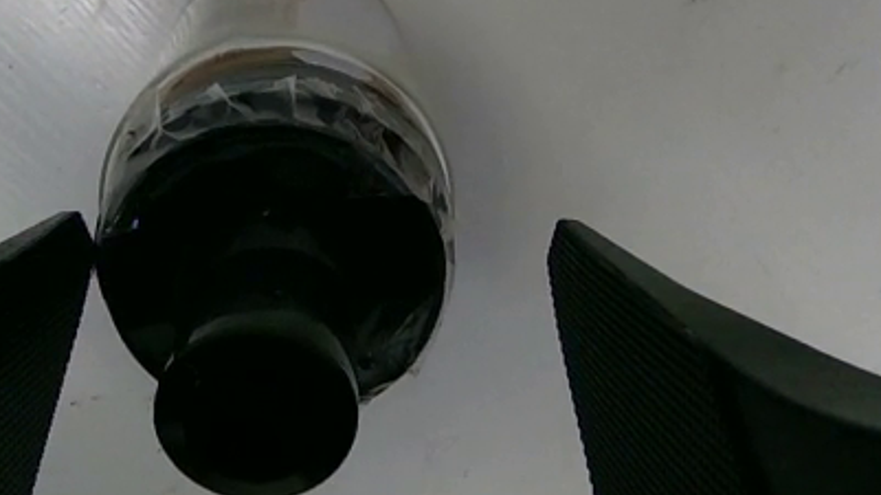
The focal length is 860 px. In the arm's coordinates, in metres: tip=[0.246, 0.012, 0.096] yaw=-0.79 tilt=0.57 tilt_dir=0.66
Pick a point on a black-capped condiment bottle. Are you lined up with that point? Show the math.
Black-capped condiment bottle: pixel (275, 256)
Spot straight below the gripper: (314, 231)
Error right in the image ≈ -0.006 m
Error up in the image ≈ 0.013 m (measured in the arm's xy plane; from this camera angle, the point appears below the landing spot)
Image right, in the arm's axes = (cos(yaw), sin(yaw)) = (cos(-0.79), sin(-0.79)) = (0.704, -0.710)
Image up, in the arm's axes = (-sin(yaw), cos(yaw)) = (0.710, 0.704)
Move = error right × image right + error up × image up = -0.006 × (0.704, -0.710) + 0.013 × (0.710, 0.704) = (0.005, 0.013) m
Goal = tip + move = (0.246, 0.012) + (0.005, 0.013) = (0.251, 0.025) m
Length of the move = √(0.005² + 0.013²) = 0.014 m
Lined up (within 0.02 m)? 0.014 < 0.02, so yes
